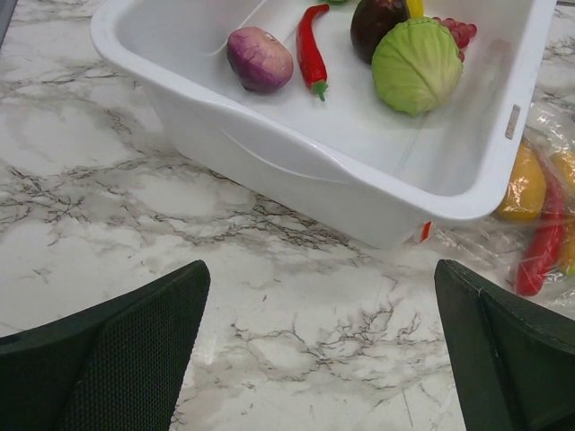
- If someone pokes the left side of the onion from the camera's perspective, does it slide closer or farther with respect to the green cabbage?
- Closer.
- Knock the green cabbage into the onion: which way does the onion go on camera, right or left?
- Left.
